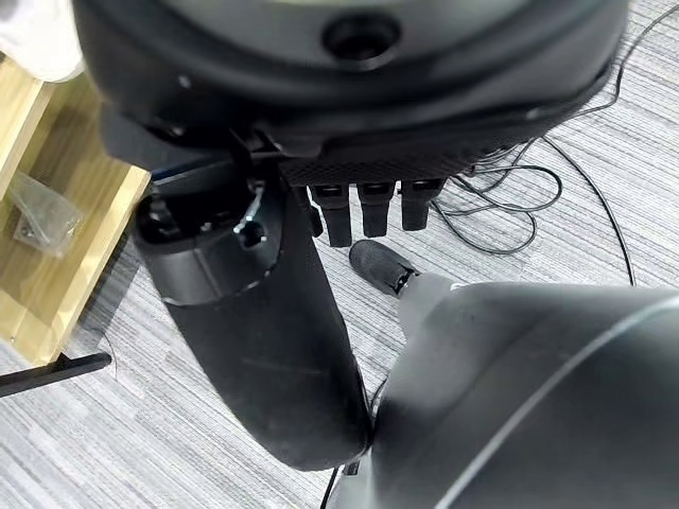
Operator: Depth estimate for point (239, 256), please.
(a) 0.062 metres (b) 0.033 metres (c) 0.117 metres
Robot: (a)
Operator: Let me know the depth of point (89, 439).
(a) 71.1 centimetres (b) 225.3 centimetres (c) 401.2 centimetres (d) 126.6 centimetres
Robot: (a)
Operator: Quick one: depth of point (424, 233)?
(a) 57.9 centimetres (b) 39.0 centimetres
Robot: (a)
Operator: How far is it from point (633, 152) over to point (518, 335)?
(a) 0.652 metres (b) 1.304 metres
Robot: (a)
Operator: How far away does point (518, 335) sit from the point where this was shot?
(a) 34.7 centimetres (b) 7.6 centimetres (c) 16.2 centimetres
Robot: (b)
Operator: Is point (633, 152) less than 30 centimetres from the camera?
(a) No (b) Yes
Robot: (a)
